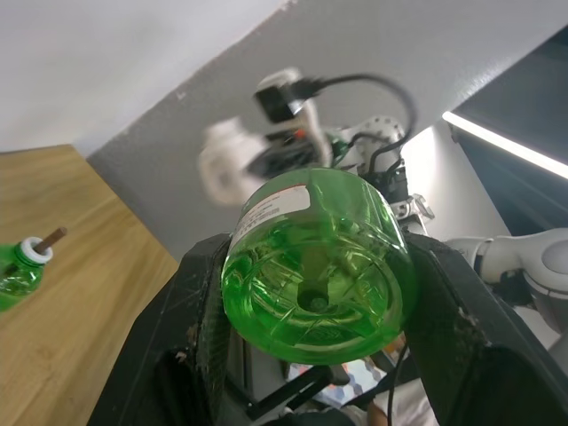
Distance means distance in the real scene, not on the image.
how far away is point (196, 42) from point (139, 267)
32.8 cm
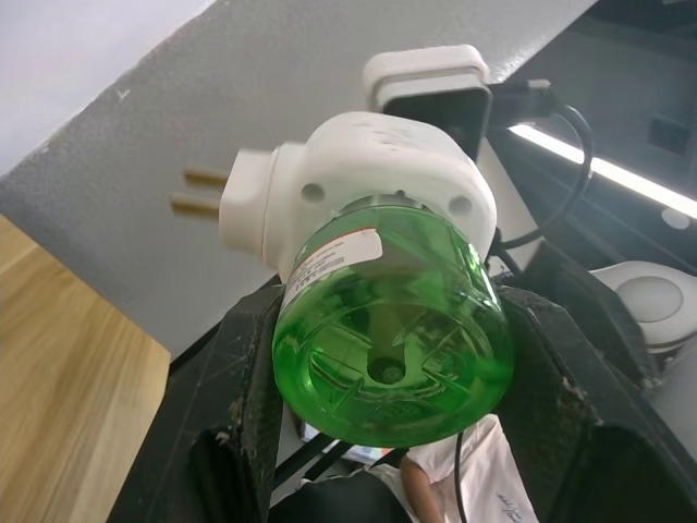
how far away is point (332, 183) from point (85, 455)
32.5 cm
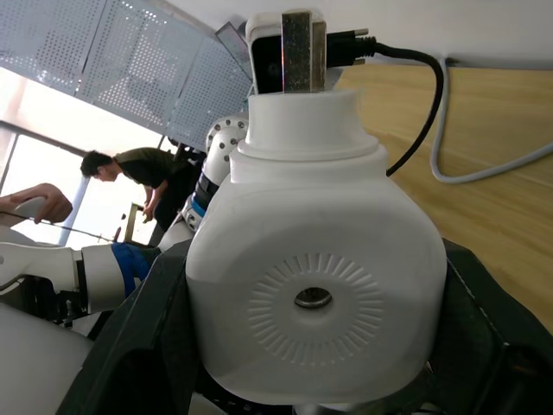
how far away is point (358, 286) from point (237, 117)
27.3 cm
